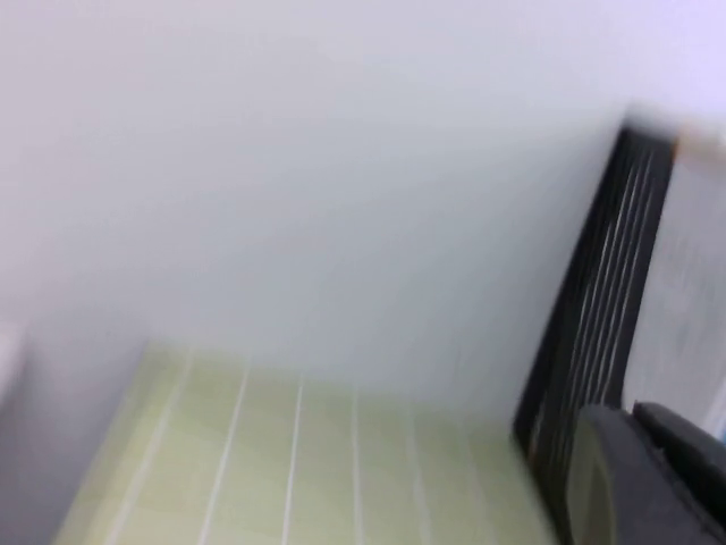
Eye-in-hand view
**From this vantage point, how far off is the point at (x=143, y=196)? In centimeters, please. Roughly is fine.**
Around 56 centimeters.

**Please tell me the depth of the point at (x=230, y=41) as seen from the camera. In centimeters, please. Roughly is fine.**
Close to 52 centimeters.

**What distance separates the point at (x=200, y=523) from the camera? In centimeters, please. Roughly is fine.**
Its depth is about 42 centimeters.

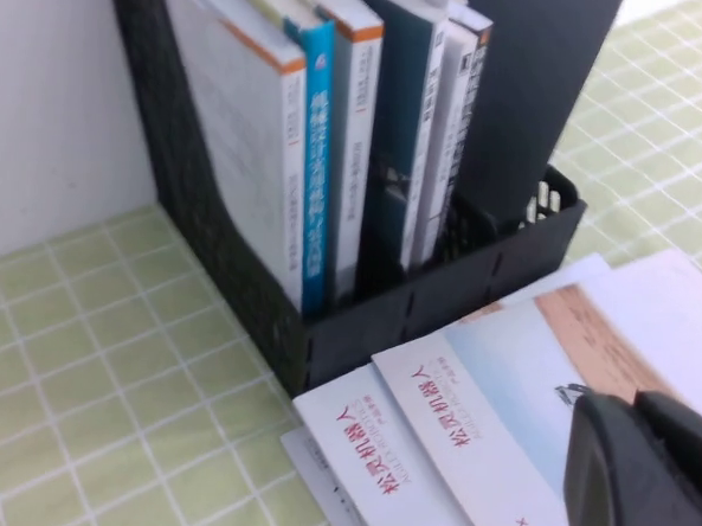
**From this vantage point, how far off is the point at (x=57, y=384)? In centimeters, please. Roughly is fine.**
Around 53 centimeters.

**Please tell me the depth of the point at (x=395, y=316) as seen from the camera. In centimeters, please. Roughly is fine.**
Close to 50 centimeters.

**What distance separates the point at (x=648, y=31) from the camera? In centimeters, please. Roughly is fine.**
Its depth is about 90 centimeters.

